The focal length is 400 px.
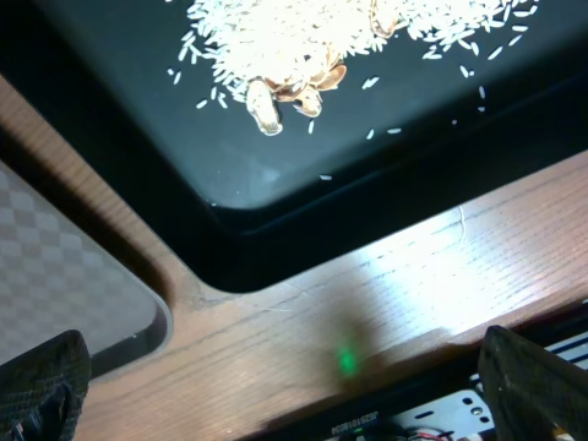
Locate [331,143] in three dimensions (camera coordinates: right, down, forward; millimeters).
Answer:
(19, -40, 206)

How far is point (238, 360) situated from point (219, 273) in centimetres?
13.3

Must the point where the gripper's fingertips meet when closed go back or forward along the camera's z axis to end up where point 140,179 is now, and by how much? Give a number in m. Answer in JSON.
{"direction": "forward", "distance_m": 0.093}

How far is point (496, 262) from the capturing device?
262mm

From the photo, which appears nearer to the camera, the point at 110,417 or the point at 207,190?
the point at 207,190

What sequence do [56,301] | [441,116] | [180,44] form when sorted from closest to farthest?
[180,44], [441,116], [56,301]

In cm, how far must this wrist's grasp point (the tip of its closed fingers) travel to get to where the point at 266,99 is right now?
13.1

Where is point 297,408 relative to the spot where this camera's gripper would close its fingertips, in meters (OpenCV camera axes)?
(0.007, 0.137, 0.267)

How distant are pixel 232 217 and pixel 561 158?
161mm

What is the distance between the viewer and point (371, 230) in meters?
0.194

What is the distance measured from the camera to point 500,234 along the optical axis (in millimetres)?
248

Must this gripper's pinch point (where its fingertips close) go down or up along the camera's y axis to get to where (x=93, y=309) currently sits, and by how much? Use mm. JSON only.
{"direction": "down", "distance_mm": 29}

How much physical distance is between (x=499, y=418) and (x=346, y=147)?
14.6 cm

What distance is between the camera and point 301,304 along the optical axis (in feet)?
0.918

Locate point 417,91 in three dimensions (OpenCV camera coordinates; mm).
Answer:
(58, -62, 191)

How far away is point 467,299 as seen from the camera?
0.282 metres

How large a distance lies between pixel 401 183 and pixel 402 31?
0.071m

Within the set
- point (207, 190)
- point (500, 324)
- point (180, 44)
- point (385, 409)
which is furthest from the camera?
point (385, 409)

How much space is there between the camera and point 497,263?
0.861 ft

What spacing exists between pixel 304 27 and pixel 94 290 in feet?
0.703

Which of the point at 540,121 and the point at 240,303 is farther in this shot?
the point at 240,303

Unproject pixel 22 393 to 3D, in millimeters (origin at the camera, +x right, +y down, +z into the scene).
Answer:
(-51, 33, 72)

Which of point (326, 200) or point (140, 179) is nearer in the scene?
point (140, 179)

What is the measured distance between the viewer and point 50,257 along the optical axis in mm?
246

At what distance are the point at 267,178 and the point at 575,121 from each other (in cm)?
14.4

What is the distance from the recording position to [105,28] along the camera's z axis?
0.169 metres

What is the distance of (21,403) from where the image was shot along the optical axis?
7.2 centimetres
